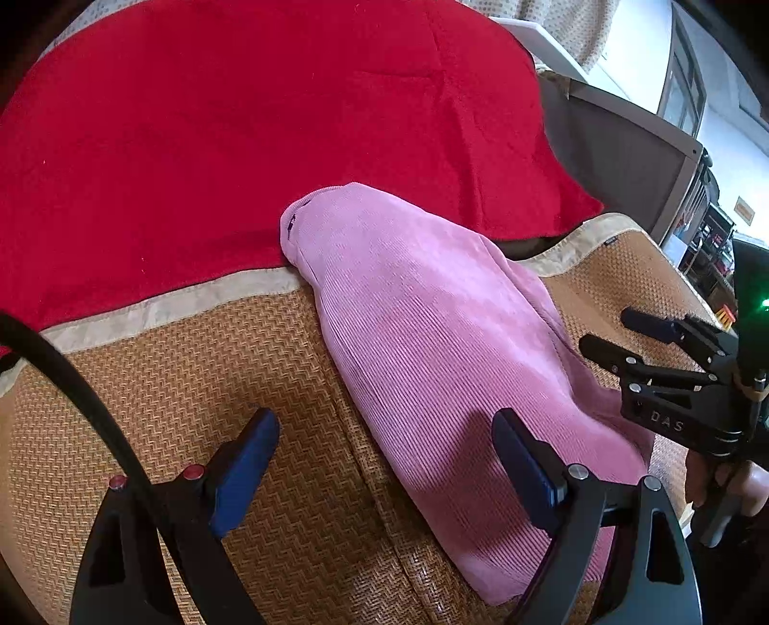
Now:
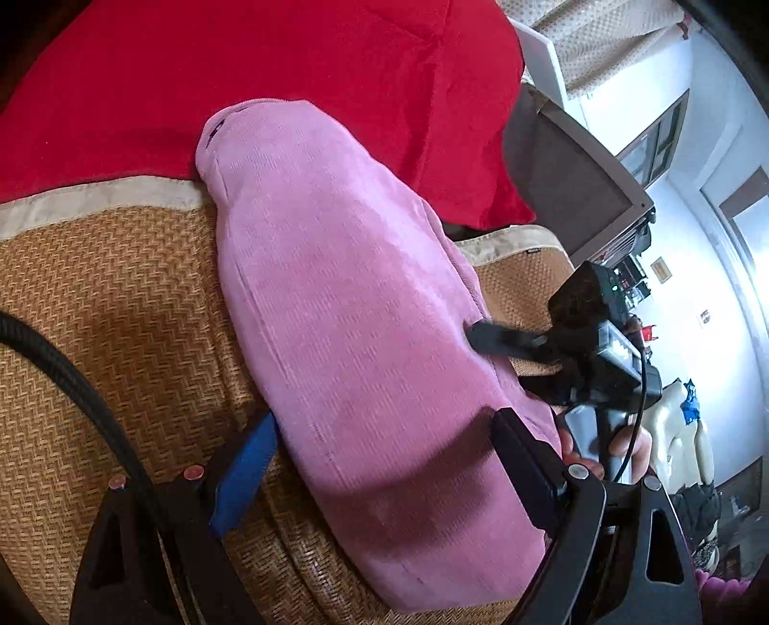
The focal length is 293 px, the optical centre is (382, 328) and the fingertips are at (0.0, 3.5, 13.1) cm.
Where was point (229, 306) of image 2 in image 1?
[336, 364]
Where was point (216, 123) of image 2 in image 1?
[289, 218]
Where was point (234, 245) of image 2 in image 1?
[329, 318]
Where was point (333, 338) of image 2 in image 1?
[411, 373]
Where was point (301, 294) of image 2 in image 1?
[383, 346]
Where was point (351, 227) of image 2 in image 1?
[410, 287]
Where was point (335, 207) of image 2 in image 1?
[395, 275]
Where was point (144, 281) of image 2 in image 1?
[266, 354]
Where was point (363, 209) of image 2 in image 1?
[417, 270]
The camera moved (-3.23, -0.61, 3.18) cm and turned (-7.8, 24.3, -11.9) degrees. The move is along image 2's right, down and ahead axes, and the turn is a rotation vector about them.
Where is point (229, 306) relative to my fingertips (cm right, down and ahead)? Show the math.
Match in image 1: (336, 364)
Lens distortion: too large to triangulate
Depth by eye ≈ 12.3 cm
Right of the camera ≈ -7.2 cm
Down from the camera ≈ -1.0 cm
Offset = (right, down, depth) - fingertips = (-7.2, -1.0, 12.3) - (0.0, 3.5, 13.1) = (-7.2, -4.5, -0.8) cm
Would the fingertips close on that exact spot? no
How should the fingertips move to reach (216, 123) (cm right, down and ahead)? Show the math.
Match in image 1: (289, 218)
Lens distortion: too large to triangulate
Depth by eye ≈ 14.9 cm
Right of the camera ≈ -12.2 cm
Down from the camera ≈ -15.0 cm
Offset = (right, down, depth) - fingertips = (-12.2, -15.0, 14.9) - (0.0, 3.5, 13.1) = (-12.2, -18.5, 1.8) cm
Would the fingertips close on that exact spot? no
